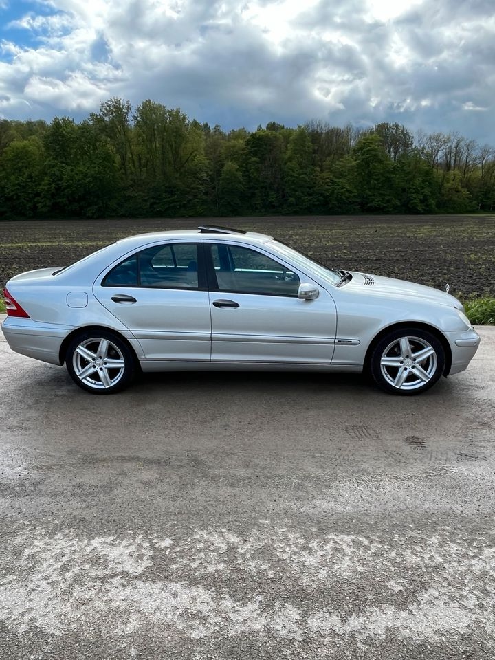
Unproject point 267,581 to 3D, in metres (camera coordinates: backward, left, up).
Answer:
(-2.62, -0.10, -1.22)

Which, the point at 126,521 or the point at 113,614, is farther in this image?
the point at 126,521

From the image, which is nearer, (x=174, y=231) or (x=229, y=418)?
(x=229, y=418)

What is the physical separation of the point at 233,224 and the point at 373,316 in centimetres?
4592

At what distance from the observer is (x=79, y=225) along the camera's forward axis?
51.2 meters

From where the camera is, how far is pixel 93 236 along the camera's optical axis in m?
37.1

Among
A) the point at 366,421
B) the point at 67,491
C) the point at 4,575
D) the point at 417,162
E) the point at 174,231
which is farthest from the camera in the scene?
the point at 417,162

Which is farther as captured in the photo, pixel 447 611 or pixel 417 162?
pixel 417 162

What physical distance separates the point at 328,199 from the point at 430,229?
31.6 metres

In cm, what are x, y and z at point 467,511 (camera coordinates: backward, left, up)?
(-320, -130, -108)

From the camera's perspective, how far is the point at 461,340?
16.5ft

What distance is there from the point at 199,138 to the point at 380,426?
78319 mm

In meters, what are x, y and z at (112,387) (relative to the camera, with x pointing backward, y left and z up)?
(-5.25, 1.32, -0.56)

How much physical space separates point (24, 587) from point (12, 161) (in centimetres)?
7634

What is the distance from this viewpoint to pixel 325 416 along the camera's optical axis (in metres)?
4.62

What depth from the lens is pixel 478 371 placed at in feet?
19.4

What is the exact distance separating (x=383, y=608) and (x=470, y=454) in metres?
1.81

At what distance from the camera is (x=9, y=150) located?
70.1m

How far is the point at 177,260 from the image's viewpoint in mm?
5230

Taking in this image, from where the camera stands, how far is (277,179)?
2886 inches

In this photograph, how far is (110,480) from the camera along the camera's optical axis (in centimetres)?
359

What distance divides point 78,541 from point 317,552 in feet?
4.24

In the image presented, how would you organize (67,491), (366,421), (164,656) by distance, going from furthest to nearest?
1. (366,421)
2. (67,491)
3. (164,656)
